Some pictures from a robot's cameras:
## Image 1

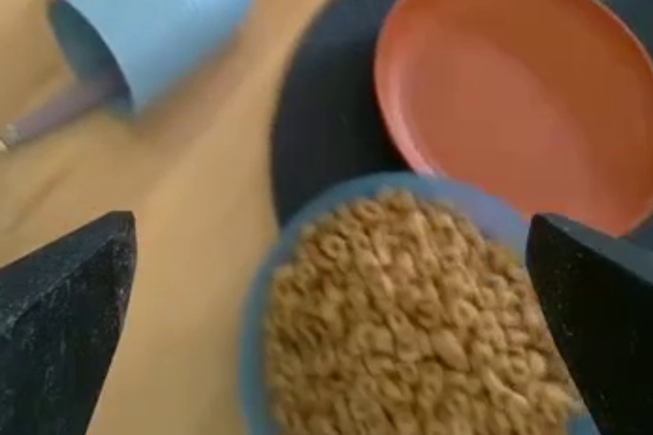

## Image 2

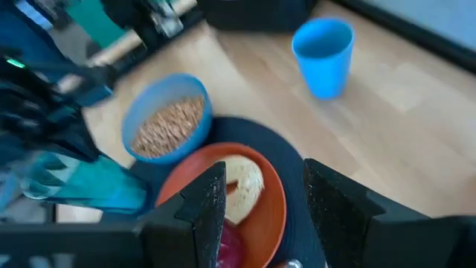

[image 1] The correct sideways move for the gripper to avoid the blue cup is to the right.
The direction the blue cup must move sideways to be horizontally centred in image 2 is left.
